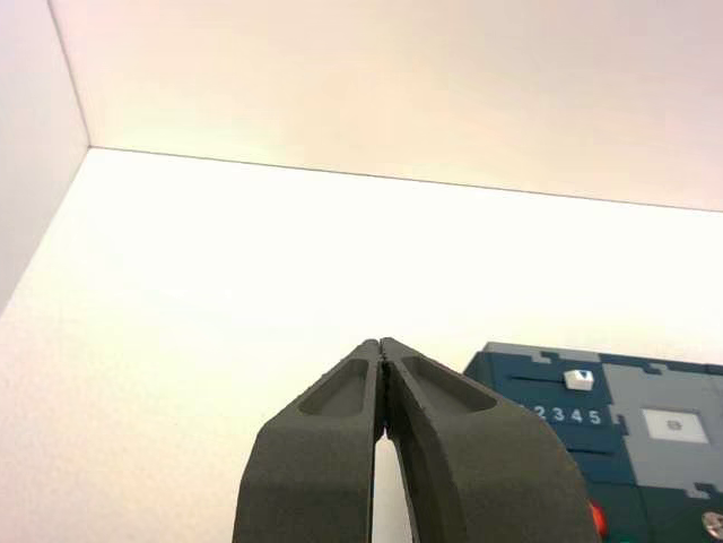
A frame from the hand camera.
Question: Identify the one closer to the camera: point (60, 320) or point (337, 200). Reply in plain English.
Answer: Point (60, 320) is in front.

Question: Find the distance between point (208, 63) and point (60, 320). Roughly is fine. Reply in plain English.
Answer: Best guess: 316 mm.

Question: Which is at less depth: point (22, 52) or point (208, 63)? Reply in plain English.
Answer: Point (22, 52).

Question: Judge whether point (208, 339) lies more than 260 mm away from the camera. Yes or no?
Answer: yes

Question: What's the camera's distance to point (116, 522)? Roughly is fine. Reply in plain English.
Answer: 374 mm or so.

